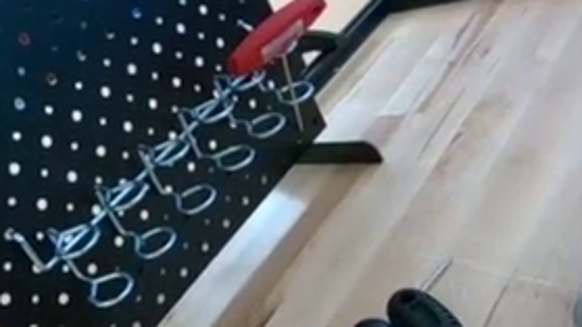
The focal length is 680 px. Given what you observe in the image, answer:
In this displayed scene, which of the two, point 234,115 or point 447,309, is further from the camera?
point 234,115

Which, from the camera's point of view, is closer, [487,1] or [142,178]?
[142,178]

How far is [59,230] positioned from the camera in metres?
0.388

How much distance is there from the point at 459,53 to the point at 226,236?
0.320 metres

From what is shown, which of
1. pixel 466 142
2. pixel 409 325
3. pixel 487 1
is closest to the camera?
pixel 409 325

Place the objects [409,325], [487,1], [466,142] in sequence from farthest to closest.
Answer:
[487,1] > [466,142] > [409,325]

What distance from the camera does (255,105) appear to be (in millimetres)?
510

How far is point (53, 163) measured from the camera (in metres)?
0.388

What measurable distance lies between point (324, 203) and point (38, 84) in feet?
0.779

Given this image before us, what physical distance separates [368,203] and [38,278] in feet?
0.802

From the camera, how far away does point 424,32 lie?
75.0 cm

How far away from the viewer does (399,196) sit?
19.73 inches

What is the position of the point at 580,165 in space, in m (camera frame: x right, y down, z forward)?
(0.186, 0.003, 0.449)

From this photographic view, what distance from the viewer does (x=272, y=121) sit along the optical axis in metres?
0.517

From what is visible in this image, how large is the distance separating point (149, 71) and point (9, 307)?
172mm

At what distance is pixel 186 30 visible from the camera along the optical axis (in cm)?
46.8

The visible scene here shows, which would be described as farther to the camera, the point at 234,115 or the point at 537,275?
the point at 234,115

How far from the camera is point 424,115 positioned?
594 mm

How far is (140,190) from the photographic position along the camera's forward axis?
42.8cm

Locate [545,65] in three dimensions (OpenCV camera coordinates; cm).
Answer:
(20.8, -7.8, 58.1)

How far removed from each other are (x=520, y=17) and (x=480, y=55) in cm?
6.8

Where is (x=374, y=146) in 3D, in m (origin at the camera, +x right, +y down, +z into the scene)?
(0.069, -0.012, 0.581)
